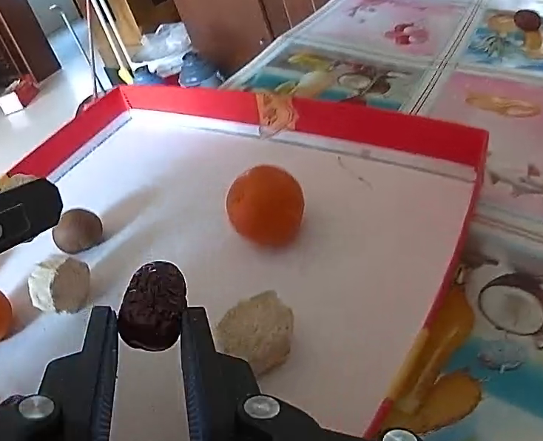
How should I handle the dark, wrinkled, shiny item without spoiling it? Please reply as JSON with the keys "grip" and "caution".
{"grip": "hold it lightly by its sides", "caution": "avoid squeezing hard, as it may be soft and sticky"}
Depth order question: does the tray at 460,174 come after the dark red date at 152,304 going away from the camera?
Yes.
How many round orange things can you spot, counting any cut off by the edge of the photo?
There are two round orange things, one of them cut off at the left edge.
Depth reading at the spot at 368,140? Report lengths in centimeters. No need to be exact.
Somewhere near 23 cm.
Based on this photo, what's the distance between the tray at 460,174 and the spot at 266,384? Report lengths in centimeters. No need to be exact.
Somewhere around 13 cm.
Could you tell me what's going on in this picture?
A black gripper holds a dark, wrinkled item over a white-bottomed, red-rimmed box holding an orange ball-shaped object, pale chunky pieces and a brown round item, on a table with a colourful printed cover.
